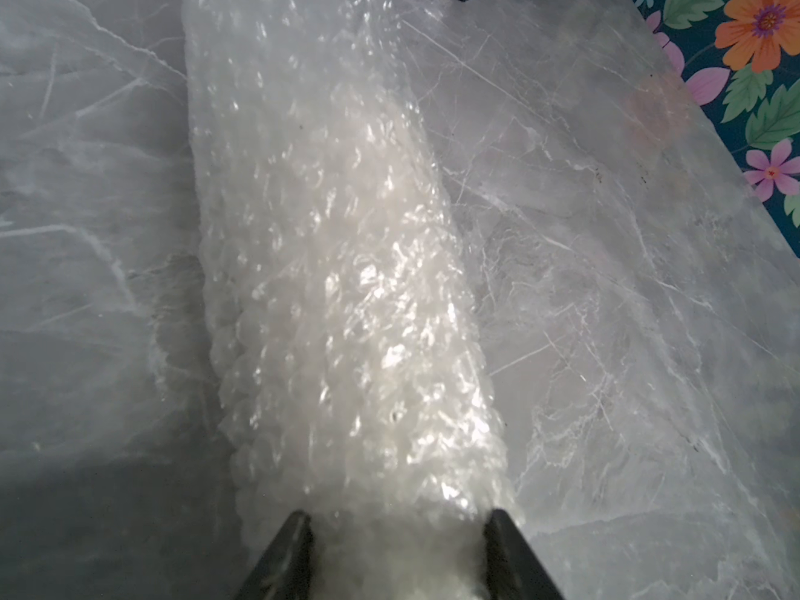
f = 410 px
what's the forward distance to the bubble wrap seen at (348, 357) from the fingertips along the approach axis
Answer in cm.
roughly 1.8 cm
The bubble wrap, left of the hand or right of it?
left
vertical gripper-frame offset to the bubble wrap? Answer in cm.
up by 3.3 cm
